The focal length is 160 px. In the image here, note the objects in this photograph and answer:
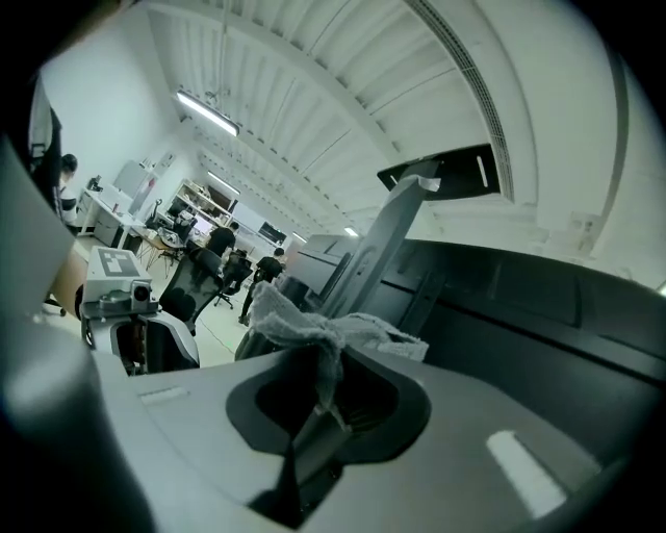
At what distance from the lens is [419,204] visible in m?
0.206

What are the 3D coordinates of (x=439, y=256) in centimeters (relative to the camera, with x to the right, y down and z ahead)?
(19.3, -1.8, 25.6)

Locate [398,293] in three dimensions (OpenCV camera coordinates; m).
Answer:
(0.112, 0.046, 0.262)

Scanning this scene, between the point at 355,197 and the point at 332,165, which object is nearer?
the point at 332,165

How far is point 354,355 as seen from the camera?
7.9 centimetres

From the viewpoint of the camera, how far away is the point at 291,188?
10.465 feet

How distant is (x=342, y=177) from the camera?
205.1 centimetres

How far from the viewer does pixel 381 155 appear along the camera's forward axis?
1.210m

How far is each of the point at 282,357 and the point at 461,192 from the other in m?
0.402

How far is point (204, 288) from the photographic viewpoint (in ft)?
3.644

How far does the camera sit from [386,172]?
0.340 m

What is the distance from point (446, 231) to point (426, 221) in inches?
16.91

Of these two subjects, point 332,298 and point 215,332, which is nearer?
point 332,298

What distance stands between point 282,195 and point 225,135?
1.923 m

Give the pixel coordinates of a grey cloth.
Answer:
(323, 329)

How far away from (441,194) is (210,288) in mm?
1575

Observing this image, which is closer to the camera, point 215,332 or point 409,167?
point 409,167

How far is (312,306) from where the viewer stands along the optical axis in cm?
27.3
